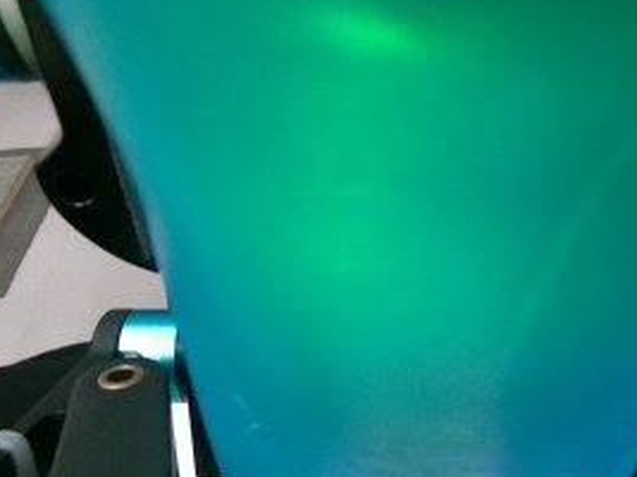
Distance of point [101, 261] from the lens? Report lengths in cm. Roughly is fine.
~124 centimetres
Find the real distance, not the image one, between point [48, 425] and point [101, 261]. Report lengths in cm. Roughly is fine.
~125 centimetres
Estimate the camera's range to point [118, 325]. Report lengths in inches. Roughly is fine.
~4 inches
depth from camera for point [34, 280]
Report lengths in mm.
~1207 millimetres
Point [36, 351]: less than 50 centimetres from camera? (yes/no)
no
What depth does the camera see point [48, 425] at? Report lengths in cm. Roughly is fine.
~8 centimetres
